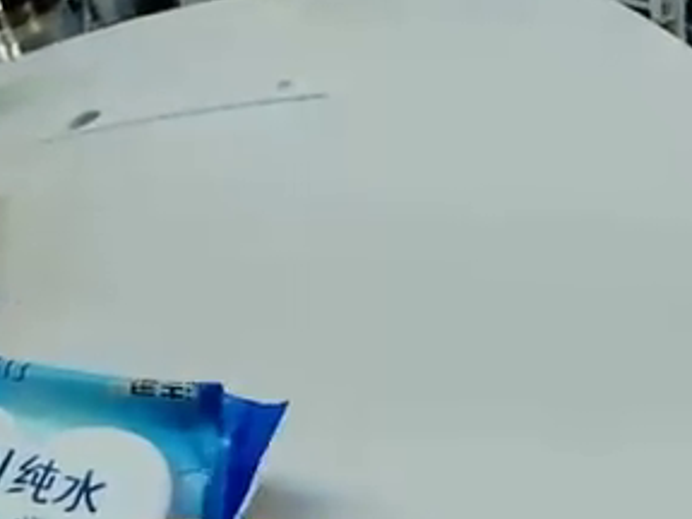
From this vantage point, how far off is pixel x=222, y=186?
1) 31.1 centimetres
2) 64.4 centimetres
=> 1
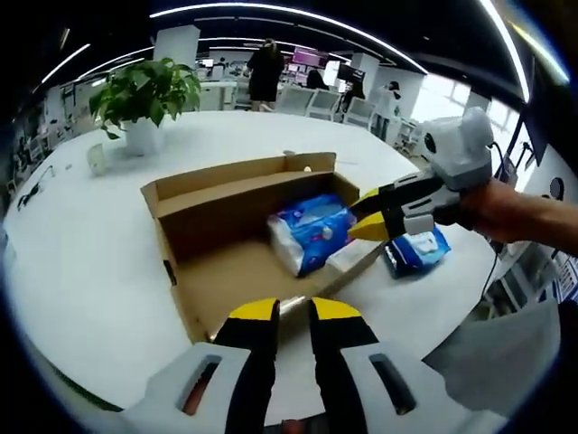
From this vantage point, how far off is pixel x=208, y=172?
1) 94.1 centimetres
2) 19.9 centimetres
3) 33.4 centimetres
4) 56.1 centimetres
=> 3
